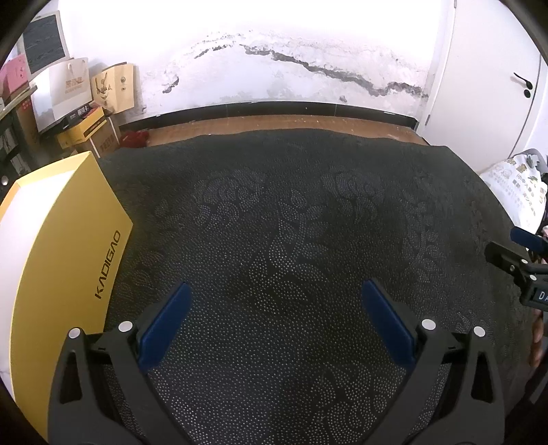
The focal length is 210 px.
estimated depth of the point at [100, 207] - 14.6 centimeters
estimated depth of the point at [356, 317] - 15.8 centimeters
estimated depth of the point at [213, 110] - 129.4 centimeters
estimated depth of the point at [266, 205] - 23.4 centimeters
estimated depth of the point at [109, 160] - 30.1 centimeters
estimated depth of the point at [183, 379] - 11.9 centimeters
